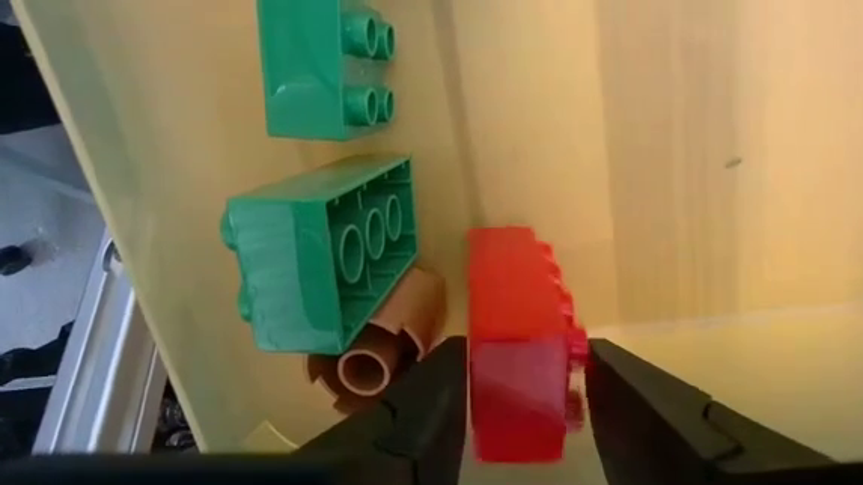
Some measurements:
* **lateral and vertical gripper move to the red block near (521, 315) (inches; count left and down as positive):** +0.1, -0.6
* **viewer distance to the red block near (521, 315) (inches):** 3.8
